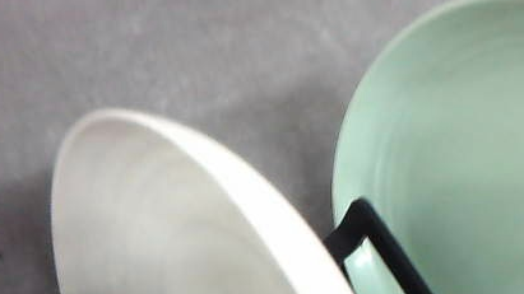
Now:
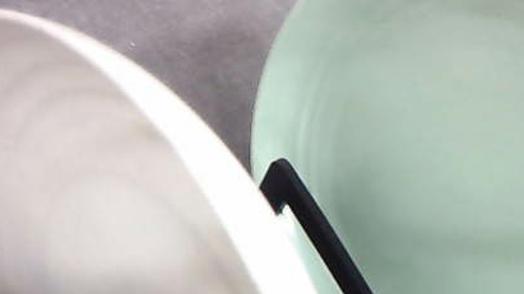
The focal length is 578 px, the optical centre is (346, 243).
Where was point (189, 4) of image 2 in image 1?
[274, 64]
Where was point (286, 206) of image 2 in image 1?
[365, 239]
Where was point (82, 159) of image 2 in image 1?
[208, 207]
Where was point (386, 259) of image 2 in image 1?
[458, 286]
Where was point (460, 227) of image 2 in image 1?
out of view
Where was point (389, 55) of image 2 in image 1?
[455, 103]
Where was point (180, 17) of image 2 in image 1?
[267, 76]
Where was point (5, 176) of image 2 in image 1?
[144, 221]
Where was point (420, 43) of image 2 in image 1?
[483, 92]
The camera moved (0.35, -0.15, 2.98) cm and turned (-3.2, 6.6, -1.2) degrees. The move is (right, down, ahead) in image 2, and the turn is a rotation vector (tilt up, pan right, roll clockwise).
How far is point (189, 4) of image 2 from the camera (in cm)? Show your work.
Same point in image 1: (274, 64)
Lens distortion: small
With the camera's turn undone = (274, 64) rotated by (3.2, -6.6, 1.2) degrees = (207, 21)
Parallax in x = 207 - 189 = 18 px
Pixels from centre = 207 - 346 = -139 px
Depth = (focal length * move right - pixels from centre * move ahead) / parallax = (578 * 0.35 - (-139) * 2.98) / 18 = (202.3 - (-414.22)) / 18 = 616.52 / 18 = 34.3 cm
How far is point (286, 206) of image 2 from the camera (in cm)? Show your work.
Same point in image 1: (365, 239)
Lens distortion: small
With the camera's turn undone = (365, 239) rotated by (3.2, -6.6, 1.2) degrees = (299, 206)
Parallax in x = 299 - 286 = 13 px
Pixels from centre = 299 - 346 = -47 px
Depth = (focal length * move right - pixels from centre * move ahead) / parallax = (578 * 0.35 - (-47) * 2.98) / 13 = (202.3 - (-140.06)) / 13 = 342.36 / 13 = 26.3 cm
